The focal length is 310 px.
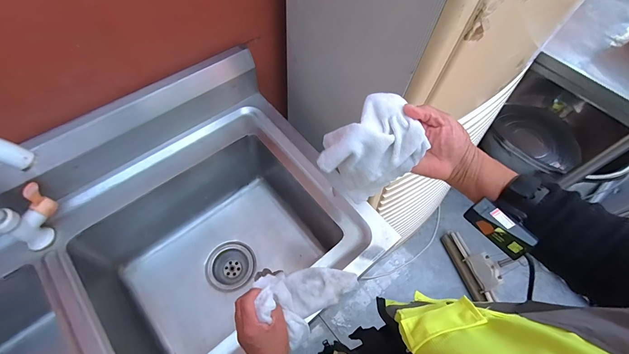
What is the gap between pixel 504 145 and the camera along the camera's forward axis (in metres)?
1.284

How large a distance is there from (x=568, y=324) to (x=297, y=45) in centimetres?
61.2

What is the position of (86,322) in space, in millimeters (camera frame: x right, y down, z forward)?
(-356, 227, 476)

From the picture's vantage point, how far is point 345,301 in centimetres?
128.5

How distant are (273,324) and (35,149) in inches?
18.74

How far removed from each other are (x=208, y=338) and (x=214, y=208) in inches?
11.72

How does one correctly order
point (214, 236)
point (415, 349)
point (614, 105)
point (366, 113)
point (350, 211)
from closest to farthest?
point (415, 349), point (366, 113), point (350, 211), point (214, 236), point (614, 105)

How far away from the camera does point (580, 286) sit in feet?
1.100

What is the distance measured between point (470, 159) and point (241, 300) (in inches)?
14.35

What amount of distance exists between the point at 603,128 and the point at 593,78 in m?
0.700

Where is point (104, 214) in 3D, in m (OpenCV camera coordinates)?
(-0.391, 0.069, 0.568)

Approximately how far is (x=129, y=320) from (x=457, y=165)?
656mm

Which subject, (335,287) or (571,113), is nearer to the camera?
(335,287)

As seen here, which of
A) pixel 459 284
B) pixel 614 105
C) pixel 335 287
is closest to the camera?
pixel 335 287

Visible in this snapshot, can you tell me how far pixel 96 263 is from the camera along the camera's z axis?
1.981 feet

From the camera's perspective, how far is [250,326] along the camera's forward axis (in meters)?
0.425

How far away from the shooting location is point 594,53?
0.936m

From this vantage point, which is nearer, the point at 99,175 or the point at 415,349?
the point at 415,349

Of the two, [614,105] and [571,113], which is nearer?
[614,105]

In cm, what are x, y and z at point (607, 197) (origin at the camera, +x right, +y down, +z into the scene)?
(135.4, 9.5, 141.6)

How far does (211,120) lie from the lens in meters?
0.710

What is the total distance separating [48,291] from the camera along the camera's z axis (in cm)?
49.6

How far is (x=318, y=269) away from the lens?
20.75 inches
